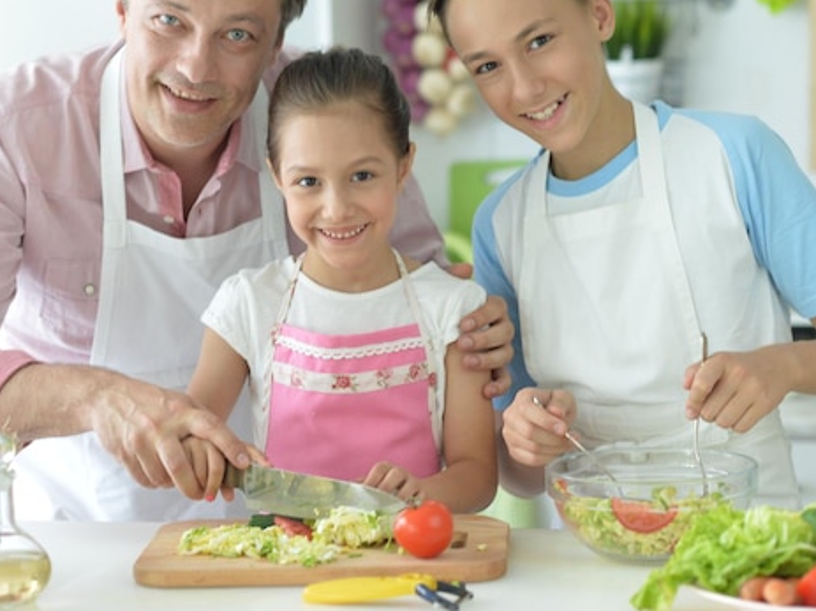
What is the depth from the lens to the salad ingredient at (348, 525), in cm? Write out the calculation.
Opposite edges: (312, 524), (392, 536)
Physical size parallel to the image plane ≈ 8.4 cm
Apparent size = sqrt((392 - 312)^2 + (536 - 524)^2) = 81 px
Focal length ≈ 1560 px
Distance = focal length * physical size / apparent size = 1560 * 8.4 / 81 = 161.8 cm
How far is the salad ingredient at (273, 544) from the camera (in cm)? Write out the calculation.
Opposite edges: (182, 535), (348, 552)
Physical size parallel to the image plane ≈ 17.2 cm
Apparent size = sqrt((348 - 182)^2 + (552 - 535)^2) = 167 px
Distance = focal length * physical size / apparent size = 1560 * 17.2 / 167 = 160.7 cm
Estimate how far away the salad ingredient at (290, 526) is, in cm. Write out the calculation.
Opposite edges: (274, 522), (312, 532)
Physical size parallel to the image plane ≈ 4.2 cm
Apparent size = sqrt((312 - 274)^2 + (532 - 522)^2) = 39 px
Distance = focal length * physical size / apparent size = 1560 * 4.2 / 39 = 168.0 cm
